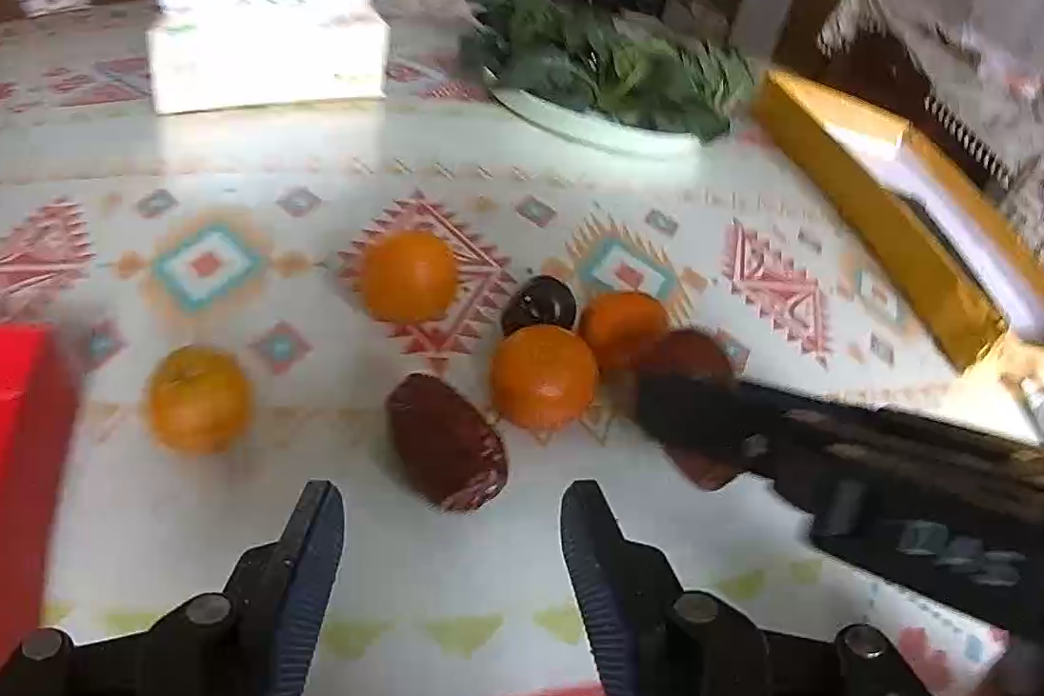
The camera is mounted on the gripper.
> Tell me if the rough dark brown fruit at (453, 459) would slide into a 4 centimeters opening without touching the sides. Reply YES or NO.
YES
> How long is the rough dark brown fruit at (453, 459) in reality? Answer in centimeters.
about 4.2 centimeters
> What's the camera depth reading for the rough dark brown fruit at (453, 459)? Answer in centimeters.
about 15.6 centimeters
